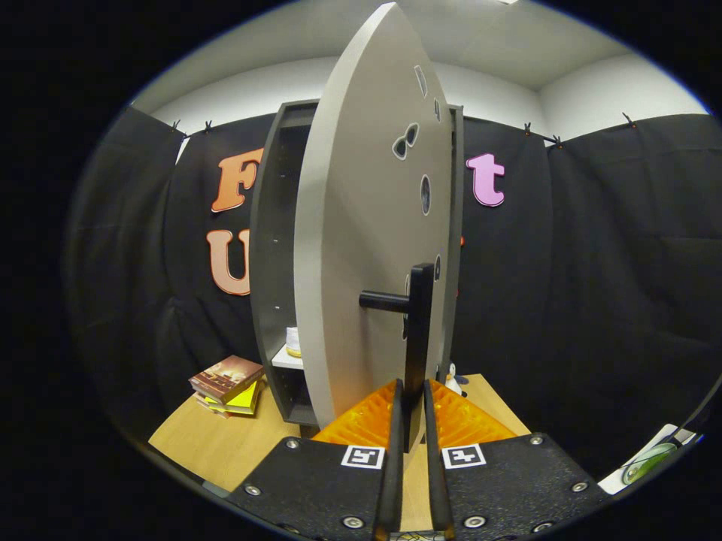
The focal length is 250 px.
camera range to the small pale jar near (292, 342) (meters) = 0.528
distance camera to point (488, 141) (meters) = 0.890
viewer distance to point (560, 178) (meters) = 0.819
point (564, 331) range from camera (meters) = 0.813
viewer distance to point (541, 339) (meters) = 0.933
point (520, 384) distance from lens (meters) = 0.983
camera range to point (493, 201) (meters) = 0.927
point (541, 339) to the small pale jar near (292, 342) straight line (meters) = 1.134
